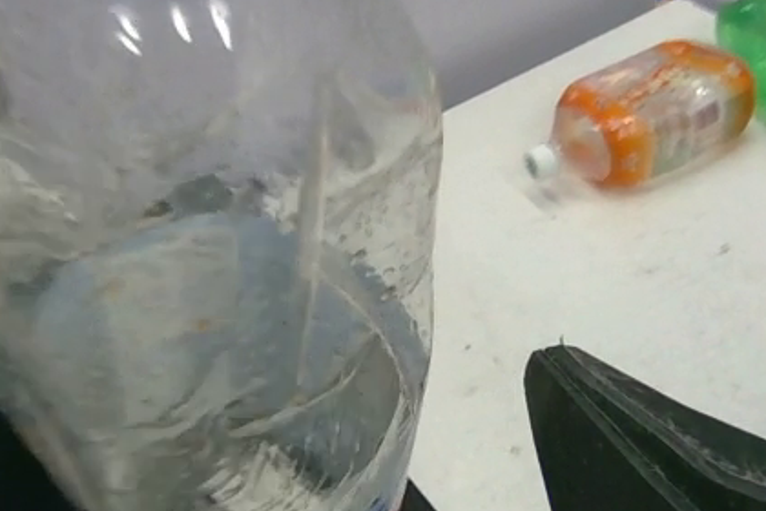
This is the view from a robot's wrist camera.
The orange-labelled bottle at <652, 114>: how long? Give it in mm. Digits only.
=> 195
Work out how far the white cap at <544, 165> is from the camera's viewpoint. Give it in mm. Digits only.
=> 672
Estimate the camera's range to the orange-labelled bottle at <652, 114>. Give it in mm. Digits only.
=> 644
